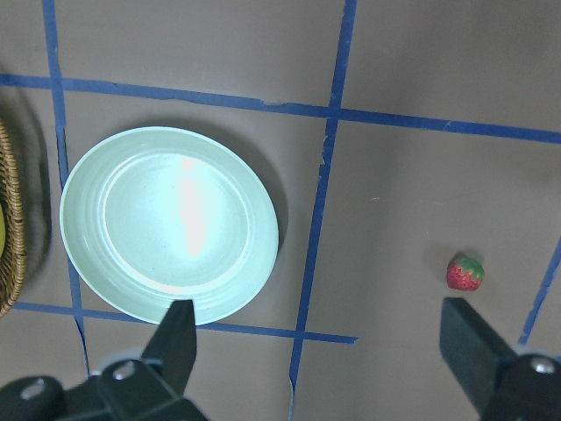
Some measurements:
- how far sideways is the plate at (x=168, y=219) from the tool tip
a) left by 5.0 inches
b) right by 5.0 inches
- a
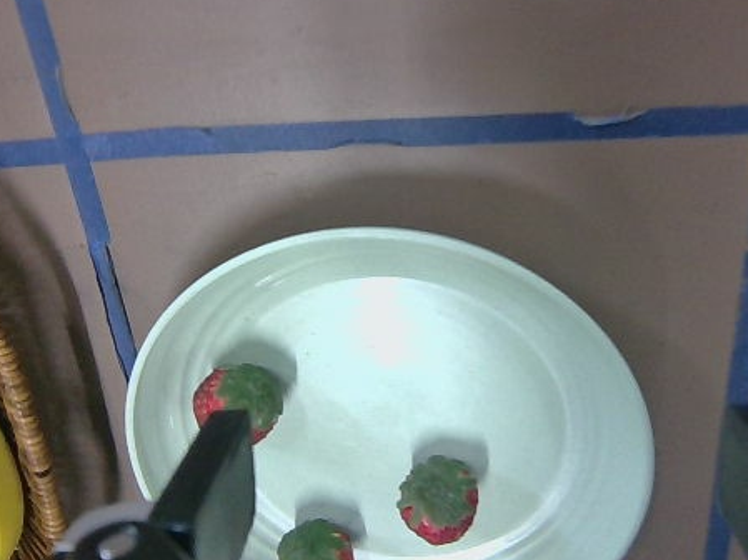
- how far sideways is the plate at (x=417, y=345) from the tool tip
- Left by 0.7 inches.
